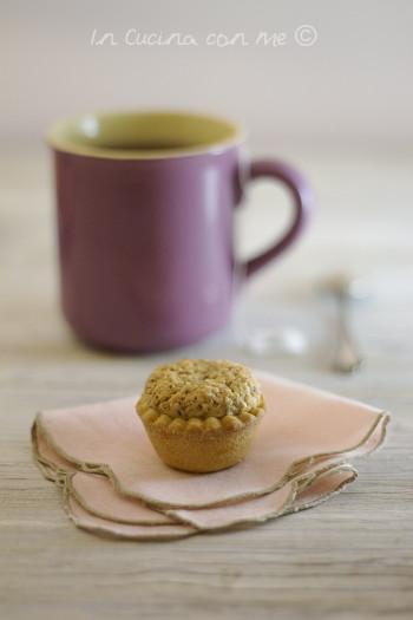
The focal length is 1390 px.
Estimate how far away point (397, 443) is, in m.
0.515
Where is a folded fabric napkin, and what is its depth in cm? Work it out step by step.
Location: (202, 500)
Edges: (50, 478), (382, 439)
Size in pixels = sqrt((382 - 50)**2 + (478 - 439)**2) = 334 px
Actual size ~ 11.7 cm
Distance = focal length * actual size / size in pixels = 1390 * 11.7 / 334 = 48.7 cm
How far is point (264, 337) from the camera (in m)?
0.609
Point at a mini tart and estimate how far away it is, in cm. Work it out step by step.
Location: (201, 413)
Edges: (141, 417), (263, 409)
Size in pixels = sqrt((263 - 141)**2 + (417 - 409)**2) = 122 px
Actual size ~ 4.3 cm
Distance = focal length * actual size / size in pixels = 1390 * 4.3 / 122 = 49.0 cm
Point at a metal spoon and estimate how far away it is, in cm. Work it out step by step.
Location: (345, 334)
Edges: (343, 274), (347, 372)
Size in pixels = sqrt((347 - 343)**2 + (372 - 274)**2) = 98 px
Actual size ~ 4.6 cm
Distance = focal length * actual size / size in pixels = 1390 * 4.6 / 98 = 65.2 cm
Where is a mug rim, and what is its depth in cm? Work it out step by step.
Location: (107, 151)
Edges: (46, 135), (244, 132)
Size in pixels = sqrt((244 - 46)**2 + (135 - 132)**2) = 198 px
Actual size ~ 8.6 cm
Distance = focal length * actual size / size in pixels = 1390 * 8.6 / 198 = 60.4 cm
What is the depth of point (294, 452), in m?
0.492
